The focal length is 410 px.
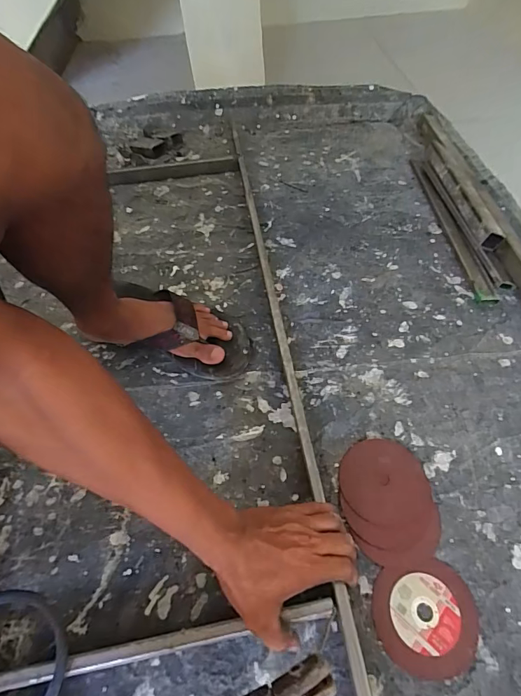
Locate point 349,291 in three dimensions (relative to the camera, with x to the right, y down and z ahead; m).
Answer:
(0.156, -0.098, 0.696)

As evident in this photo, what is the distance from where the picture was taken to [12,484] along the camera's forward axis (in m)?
0.543

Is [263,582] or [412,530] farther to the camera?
[412,530]

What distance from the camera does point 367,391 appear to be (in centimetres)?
57.9

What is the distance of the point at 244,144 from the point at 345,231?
1.558 ft

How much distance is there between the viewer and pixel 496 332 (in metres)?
0.624

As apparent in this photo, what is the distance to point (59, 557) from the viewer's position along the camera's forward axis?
1.600ft

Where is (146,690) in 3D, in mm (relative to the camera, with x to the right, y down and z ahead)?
(-107, 324, 413)

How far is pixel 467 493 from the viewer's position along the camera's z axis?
0.488 metres

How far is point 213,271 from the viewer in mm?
742

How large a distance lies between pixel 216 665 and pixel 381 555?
197 millimetres

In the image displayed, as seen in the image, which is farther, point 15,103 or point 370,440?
point 370,440

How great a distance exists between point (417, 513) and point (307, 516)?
143 mm

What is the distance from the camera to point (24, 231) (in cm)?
29.6

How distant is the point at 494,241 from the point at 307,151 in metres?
0.523

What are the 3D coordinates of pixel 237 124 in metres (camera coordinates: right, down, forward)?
(-0.060, -0.611, 1.089)

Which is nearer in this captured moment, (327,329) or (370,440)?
(370,440)

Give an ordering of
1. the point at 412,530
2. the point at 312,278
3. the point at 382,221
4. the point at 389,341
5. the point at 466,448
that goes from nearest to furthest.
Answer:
1. the point at 412,530
2. the point at 466,448
3. the point at 389,341
4. the point at 312,278
5. the point at 382,221

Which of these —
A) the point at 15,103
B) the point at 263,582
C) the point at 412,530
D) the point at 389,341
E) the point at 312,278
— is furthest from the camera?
the point at 312,278

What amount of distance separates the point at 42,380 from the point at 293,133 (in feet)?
3.297

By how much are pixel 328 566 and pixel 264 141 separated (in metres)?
0.998

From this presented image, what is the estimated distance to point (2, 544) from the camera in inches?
19.81

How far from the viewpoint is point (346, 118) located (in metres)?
1.100
